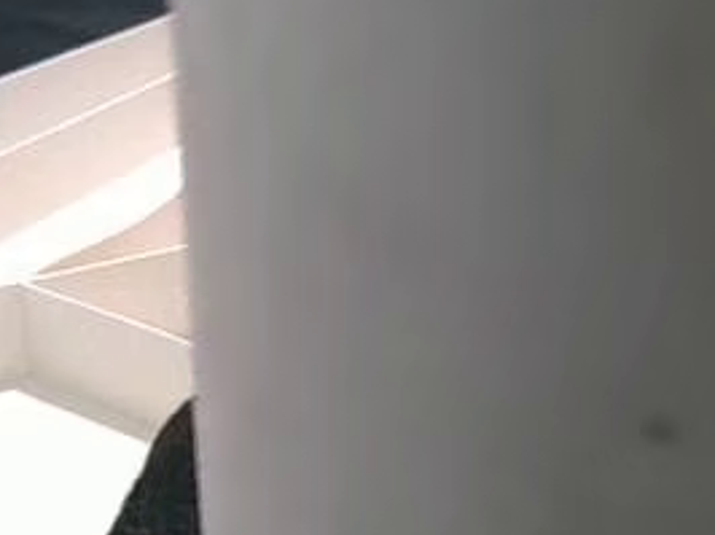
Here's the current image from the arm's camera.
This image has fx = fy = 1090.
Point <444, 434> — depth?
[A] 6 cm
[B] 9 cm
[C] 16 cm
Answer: [A]
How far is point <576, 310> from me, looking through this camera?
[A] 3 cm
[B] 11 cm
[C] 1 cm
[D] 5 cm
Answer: [D]
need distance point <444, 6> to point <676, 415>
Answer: 2 cm.
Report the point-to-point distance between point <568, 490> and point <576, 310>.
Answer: 1 cm.
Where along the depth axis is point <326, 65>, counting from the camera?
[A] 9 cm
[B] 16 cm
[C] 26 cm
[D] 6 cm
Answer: [D]
